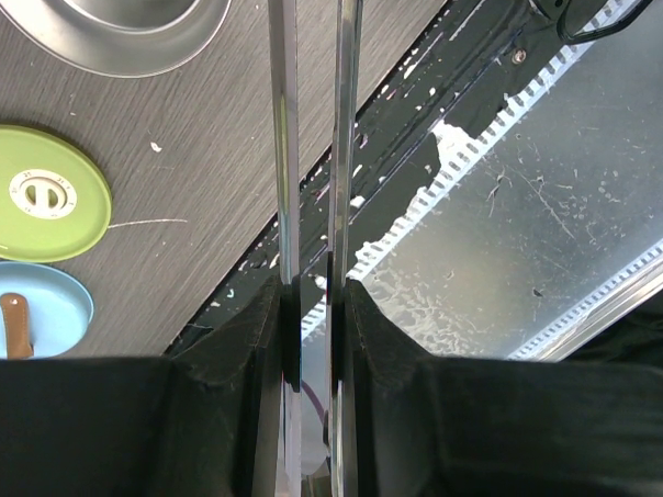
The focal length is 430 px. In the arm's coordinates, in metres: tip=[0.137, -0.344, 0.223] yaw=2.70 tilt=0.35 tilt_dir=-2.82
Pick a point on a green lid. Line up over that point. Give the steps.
Green lid: at (37, 205)
Spot straight below the gripper: (240, 90)
Gap right in the picture ≈ -0.157 m
Gap up in the picture ≈ -0.070 m
Picture right, in the arm's axes = (cos(yaw), sin(yaw)) = (cos(2.70), sin(2.70)) = (-0.904, 0.427)
Picture up, in the arm's axes = (-sin(yaw), cos(yaw)) = (-0.427, -0.904)
Move = gap right · picture right + gap up · picture up = -0.157 · (-0.904, 0.427) + (-0.070) · (-0.427, -0.904) = (0.172, -0.004) m
Goal = tip + move = (0.137, -0.344) + (0.172, -0.004) = (0.309, -0.348) m
Distance to move = √(0.172² + (-0.004)²) = 0.172 m
Already lined up (within 0.02 m)? 0.172 ≥ 0.02, so no
